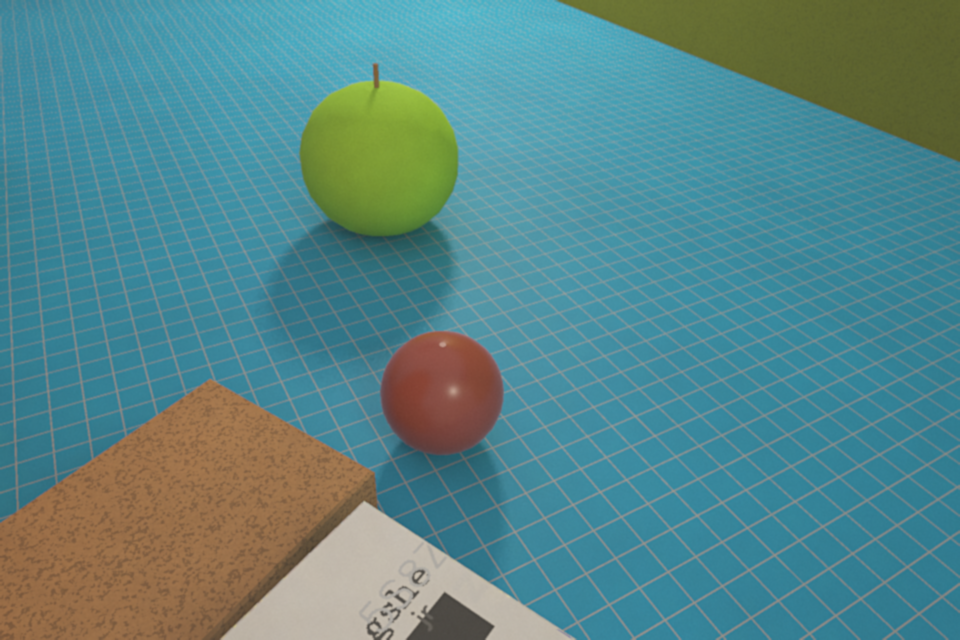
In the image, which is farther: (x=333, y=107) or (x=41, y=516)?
(x=333, y=107)

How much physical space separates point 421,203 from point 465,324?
0.206ft

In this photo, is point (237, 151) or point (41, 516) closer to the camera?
point (41, 516)

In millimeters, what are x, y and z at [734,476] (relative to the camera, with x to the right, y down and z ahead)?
(83, 51, 223)

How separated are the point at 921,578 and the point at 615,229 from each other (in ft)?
0.67

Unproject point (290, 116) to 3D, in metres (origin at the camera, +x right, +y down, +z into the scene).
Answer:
(-0.126, -0.135, 0.454)

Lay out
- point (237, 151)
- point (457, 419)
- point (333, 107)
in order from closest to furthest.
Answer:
point (457, 419)
point (333, 107)
point (237, 151)

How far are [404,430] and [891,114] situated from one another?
435 mm

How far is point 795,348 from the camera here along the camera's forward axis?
277 mm

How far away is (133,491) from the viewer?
16.8cm

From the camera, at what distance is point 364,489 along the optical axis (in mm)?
175

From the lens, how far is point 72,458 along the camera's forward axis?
21.8 cm

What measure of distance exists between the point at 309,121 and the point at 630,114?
0.26 metres

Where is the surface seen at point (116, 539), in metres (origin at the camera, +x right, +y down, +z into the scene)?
(-0.084, 0.051, 0.157)

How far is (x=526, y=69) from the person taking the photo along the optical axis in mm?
553

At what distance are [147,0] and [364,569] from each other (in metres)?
0.73

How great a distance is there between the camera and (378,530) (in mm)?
131

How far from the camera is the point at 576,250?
0.33m

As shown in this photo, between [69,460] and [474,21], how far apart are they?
57.4cm

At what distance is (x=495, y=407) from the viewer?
210mm

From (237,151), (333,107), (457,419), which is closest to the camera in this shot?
(457,419)

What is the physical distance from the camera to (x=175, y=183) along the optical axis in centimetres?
37.1
